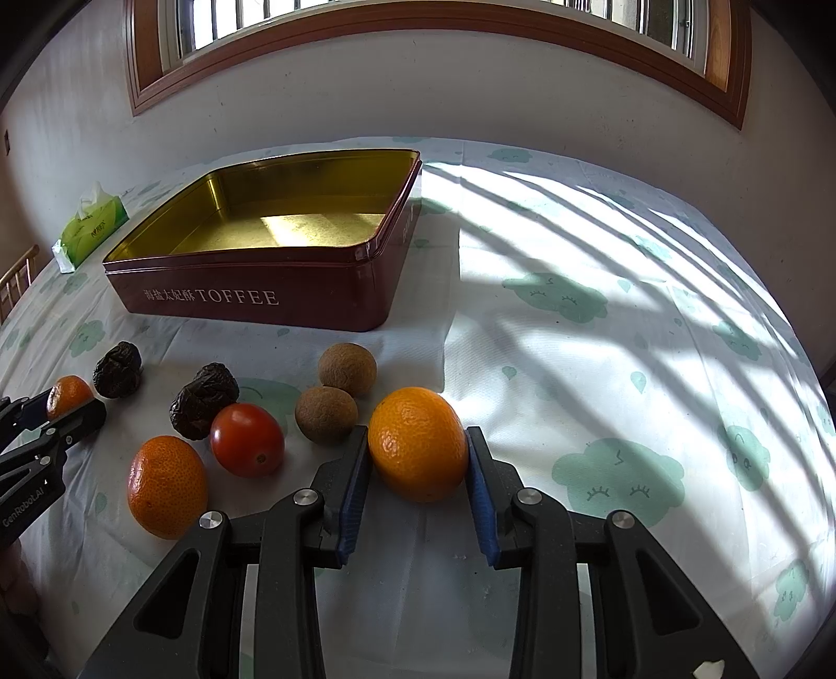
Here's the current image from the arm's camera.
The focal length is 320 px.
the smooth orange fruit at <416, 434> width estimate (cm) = 3
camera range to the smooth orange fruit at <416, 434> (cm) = 10
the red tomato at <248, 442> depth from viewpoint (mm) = 103
